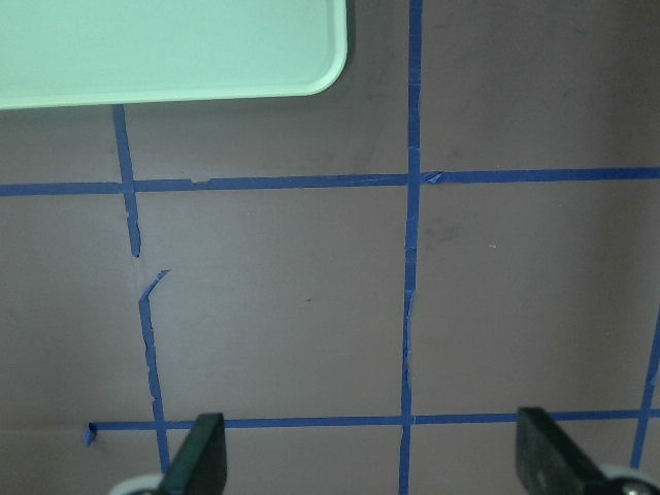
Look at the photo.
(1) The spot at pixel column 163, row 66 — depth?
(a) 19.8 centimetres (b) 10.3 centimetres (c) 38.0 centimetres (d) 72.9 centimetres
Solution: (c) 38.0 centimetres
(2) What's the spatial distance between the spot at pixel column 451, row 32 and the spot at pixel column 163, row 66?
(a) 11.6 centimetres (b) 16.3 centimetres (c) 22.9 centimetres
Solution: (c) 22.9 centimetres
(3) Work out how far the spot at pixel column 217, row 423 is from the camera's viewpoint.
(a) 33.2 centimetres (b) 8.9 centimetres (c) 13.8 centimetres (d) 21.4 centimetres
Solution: (c) 13.8 centimetres
